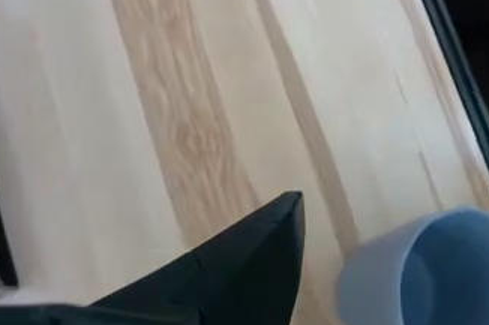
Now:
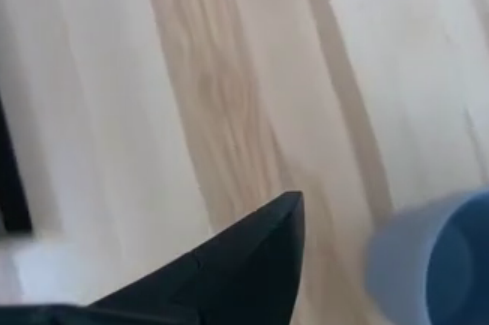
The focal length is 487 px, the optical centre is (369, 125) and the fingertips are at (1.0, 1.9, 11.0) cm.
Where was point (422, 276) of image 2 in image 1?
[396, 293]
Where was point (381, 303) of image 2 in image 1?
out of view
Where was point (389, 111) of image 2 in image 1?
[351, 154]
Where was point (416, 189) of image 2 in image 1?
[379, 222]
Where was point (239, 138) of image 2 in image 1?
[215, 184]
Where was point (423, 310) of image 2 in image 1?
out of view
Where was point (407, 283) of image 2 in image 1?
[380, 303]
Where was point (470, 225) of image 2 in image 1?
[429, 248]
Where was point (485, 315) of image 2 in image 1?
out of view
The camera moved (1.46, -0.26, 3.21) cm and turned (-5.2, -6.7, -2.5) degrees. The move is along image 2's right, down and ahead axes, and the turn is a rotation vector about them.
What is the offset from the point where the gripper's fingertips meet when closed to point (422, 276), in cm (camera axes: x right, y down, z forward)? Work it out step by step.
In image 1: (396, 293)
Lens distortion: small
Corrected for the turn = (396, 293) rotated by (5.2, 6.7, 2.5) degrees = (446, 249)
Disparity in y = 249 - 276 = -27 px
Pixels from centre = 249 - 125 = 124 px
Depth = (focal length * move down - pixels from centre * move ahead) / disparity = (487 * (-0.26) - 124 * 3.21) / (-27) = (-126.62 - 398.04) / (-27) = -524.66 / (-27) = 19.4 cm
Right of the camera = (x - centre x) * depth / focal length = (422 - 369) * 19.4 / 487 = 2.1 cm
Down from the camera = (y - centre y) * depth / focal length = (276 - 125) * 19.4 / 487 = 6.0 cm
Offset = (right, down, depth) - fingertips = (2.1, 6.0, 19.4) - (1.0, 1.9, 11.0) = (1.1, 4.1, 8.4) cm
Between the fingers? no
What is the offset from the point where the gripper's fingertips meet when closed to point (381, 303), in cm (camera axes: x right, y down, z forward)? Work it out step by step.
In image 1: out of view, so can't triangulate
Depth ≈ 26.4 cm
Right of the camera = (x - centre x) * depth / focal length = (381 - 369) * 26.4 / 487 = 0.7 cm
Down from the camera = (y - centre y) * depth / focal length = (303 - 125) * 26.4 / 487 = 9.6 cm
Offset = (right, down, depth) - fingertips = (0.7, 9.6, 26.4) - (1.0, 1.9, 11.0) = (-0.3, 7.7, 15.4) cm
Between the fingers? no
